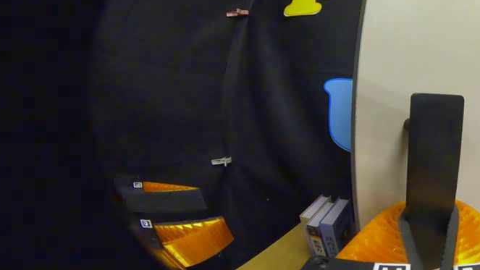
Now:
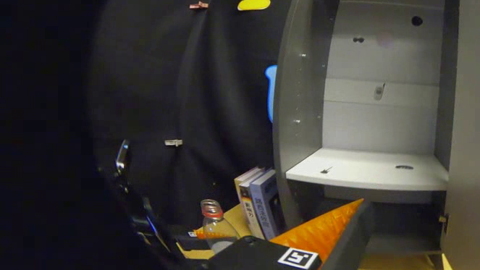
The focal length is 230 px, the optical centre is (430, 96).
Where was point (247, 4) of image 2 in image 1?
[294, 9]
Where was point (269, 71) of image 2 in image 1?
[329, 84]
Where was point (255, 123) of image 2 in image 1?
[314, 140]
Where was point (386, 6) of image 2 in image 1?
hidden
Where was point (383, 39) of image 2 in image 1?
hidden
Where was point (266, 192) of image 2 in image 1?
[338, 228]
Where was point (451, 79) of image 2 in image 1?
out of view
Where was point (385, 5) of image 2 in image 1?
hidden
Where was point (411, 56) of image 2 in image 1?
out of view
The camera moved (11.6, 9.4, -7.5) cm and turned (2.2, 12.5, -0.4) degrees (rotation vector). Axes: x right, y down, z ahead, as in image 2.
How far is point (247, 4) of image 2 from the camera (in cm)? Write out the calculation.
Match in image 1: (294, 9)
Lens distortion: too large to triangulate
Depth ~ 73.8 cm
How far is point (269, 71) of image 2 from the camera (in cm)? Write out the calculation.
Match in image 1: (329, 84)
Lens distortion: too large to triangulate
Depth ~ 77.5 cm
